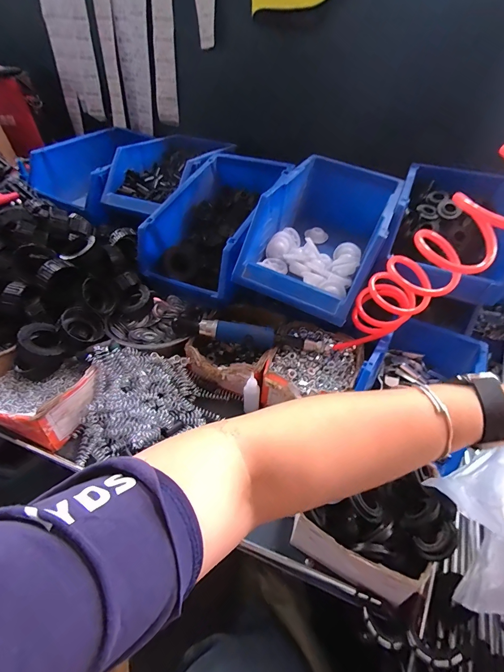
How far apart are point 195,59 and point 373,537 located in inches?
43.40

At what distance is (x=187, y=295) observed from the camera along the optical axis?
59.6 centimetres

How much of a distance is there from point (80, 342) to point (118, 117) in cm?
83.7

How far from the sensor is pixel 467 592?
0.886ft

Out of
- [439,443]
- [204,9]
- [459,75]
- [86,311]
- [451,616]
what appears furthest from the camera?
[204,9]

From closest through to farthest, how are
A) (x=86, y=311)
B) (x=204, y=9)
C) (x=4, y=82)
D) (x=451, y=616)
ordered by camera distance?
(x=451, y=616), (x=86, y=311), (x=204, y=9), (x=4, y=82)

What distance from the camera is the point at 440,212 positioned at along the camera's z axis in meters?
0.658

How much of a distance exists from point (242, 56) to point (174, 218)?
50.1cm

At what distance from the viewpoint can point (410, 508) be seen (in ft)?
1.124

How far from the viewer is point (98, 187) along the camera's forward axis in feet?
2.431

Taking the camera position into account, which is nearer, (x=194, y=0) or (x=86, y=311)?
(x=86, y=311)

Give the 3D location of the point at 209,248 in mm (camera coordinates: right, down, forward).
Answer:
(-87, -180, 655)

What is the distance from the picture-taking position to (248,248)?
1.725ft

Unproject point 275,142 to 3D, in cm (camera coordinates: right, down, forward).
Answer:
(6.4, -53.6, 87.9)

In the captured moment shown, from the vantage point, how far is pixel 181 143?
84.6cm

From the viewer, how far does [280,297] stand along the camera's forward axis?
517 millimetres

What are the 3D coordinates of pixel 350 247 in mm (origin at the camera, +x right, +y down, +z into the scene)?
(195, -176, 630)

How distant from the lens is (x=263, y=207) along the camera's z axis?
20.37 inches

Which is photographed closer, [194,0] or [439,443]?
[439,443]

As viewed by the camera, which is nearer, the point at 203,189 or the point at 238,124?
the point at 203,189

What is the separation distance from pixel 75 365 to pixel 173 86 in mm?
854

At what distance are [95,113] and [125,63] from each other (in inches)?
7.35

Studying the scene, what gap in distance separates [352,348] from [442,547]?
1.015 feet
